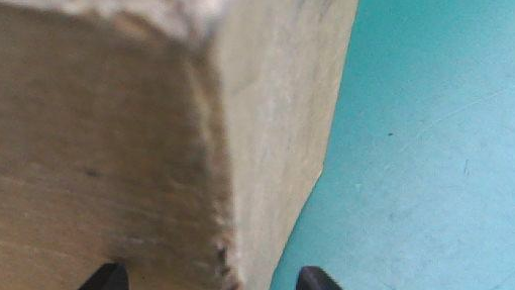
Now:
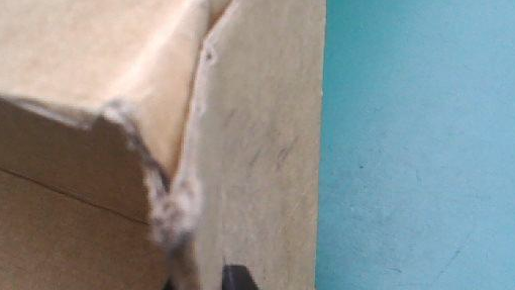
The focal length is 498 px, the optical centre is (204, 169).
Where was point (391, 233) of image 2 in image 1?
[401, 236]
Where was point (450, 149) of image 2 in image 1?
out of view
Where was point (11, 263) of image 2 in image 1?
out of view
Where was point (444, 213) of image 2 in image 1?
[489, 231]
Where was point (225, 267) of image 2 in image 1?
moved
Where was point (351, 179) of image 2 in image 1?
[370, 147]
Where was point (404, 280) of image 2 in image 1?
out of view
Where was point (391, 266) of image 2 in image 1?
[387, 280]
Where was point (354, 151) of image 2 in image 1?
[387, 110]
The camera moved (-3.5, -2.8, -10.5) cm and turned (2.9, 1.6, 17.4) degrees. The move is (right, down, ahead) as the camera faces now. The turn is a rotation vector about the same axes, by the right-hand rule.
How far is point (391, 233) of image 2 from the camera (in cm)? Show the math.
Same point in image 1: (401, 236)
Lens distortion: small
Corrected for the turn = (401, 236) rotated by (-2.9, -1.6, -17.4) degrees = (401, 201)
Shift in y = 201 − 233 = -32 px
Pixels from centre = 201 − 169 = 32 px
Depth = (focal length × move down − pixels from centre × move ahead) ÷ shift = (498 × (-2.8) − 32 × (-10.5)) ÷ (-32) = (-1394.4 − (-336)) ÷ (-32) = -1058.4 ÷ (-32) = 33.1 cm
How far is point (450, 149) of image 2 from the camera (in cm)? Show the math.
Same point in image 1: out of view, so can't triangulate
Estimated depth ≈ 33.6 cm
